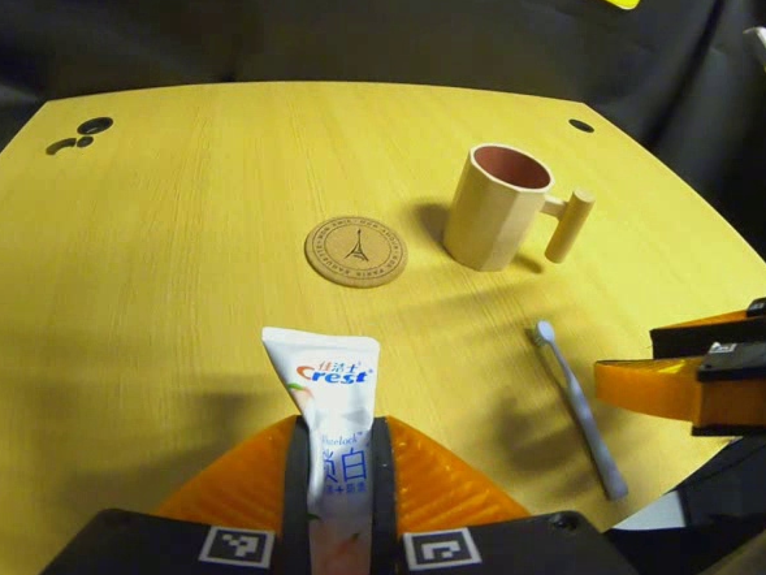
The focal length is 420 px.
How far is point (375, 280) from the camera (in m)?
0.337
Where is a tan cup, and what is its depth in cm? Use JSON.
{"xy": [500, 200], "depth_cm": 31.4}
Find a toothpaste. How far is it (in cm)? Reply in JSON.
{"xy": [327, 363], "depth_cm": 13.8}
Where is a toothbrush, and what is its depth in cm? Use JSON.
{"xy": [546, 331], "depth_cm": 30.1}
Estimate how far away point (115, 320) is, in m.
0.271
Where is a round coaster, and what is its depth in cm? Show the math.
Location: (355, 249)
Opposite edges: (305, 244), (405, 258)
Apparent size = √((405 - 305)² + (258 - 244)²) = 101 px
True size ≈ 8.8 cm
Distance = focal length × true size / apparent size = 420 × 8.8 / 101 = 36.6 cm
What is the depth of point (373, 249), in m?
0.365
